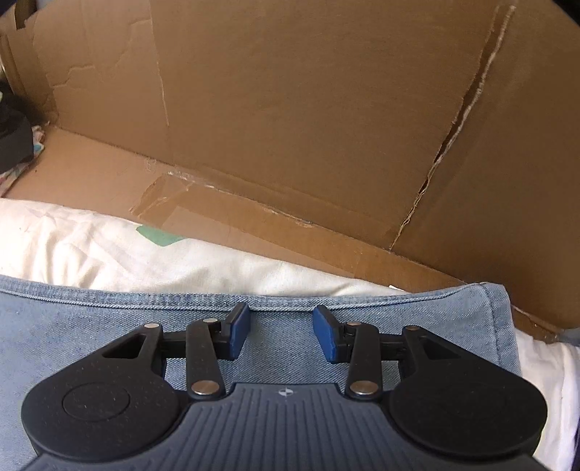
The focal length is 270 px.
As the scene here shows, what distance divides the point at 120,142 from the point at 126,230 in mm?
133

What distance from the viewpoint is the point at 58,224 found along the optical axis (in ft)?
0.554

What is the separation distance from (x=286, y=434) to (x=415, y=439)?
2.6 centimetres

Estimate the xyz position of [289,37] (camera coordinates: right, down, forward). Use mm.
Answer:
(0, -105, 105)

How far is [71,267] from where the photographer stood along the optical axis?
146 millimetres

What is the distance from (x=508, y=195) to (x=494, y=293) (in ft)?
0.238

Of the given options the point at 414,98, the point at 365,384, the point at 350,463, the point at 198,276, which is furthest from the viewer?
the point at 198,276

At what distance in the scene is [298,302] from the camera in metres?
0.152

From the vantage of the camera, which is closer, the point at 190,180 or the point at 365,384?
the point at 365,384

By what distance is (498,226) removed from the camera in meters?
0.125

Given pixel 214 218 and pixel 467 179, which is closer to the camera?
pixel 467 179

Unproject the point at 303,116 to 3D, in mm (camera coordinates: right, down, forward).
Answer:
(9, -74, 141)

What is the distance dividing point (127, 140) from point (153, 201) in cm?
9.6

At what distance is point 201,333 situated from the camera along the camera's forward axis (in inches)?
3.41

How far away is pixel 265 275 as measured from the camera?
165 mm

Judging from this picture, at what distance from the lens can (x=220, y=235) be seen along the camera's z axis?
0.614ft

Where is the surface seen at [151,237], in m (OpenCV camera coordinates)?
(-0.098, -0.007, 0.176)

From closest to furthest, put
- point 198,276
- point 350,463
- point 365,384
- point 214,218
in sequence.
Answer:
1. point 350,463
2. point 365,384
3. point 198,276
4. point 214,218

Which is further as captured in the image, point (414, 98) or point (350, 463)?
point (414, 98)

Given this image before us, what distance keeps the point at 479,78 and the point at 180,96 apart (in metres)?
0.186

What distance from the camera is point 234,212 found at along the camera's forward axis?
0.202 meters

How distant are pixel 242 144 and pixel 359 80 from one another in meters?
0.094

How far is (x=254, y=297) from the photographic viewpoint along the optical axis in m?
0.151
